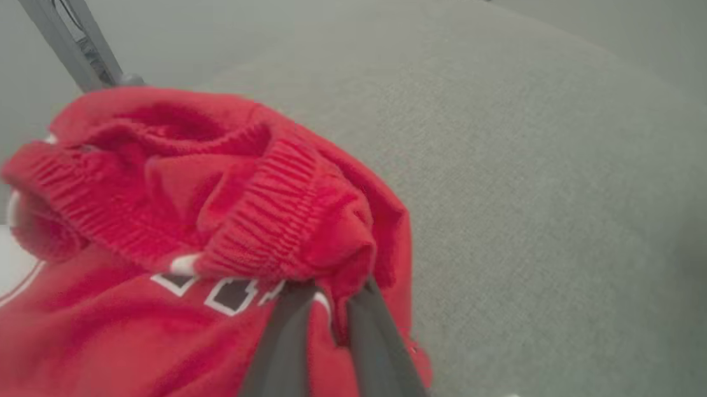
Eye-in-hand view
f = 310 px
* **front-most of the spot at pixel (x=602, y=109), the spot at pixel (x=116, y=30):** spot at pixel (x=602, y=109)
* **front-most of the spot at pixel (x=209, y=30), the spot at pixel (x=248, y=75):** spot at pixel (x=248, y=75)
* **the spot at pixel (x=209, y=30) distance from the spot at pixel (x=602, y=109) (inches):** 23.1
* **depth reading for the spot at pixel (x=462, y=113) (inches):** 10.7
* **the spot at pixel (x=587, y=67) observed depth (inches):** 13.5
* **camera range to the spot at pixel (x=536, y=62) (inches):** 13.3
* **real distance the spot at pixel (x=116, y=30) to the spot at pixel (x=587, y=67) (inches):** 24.3
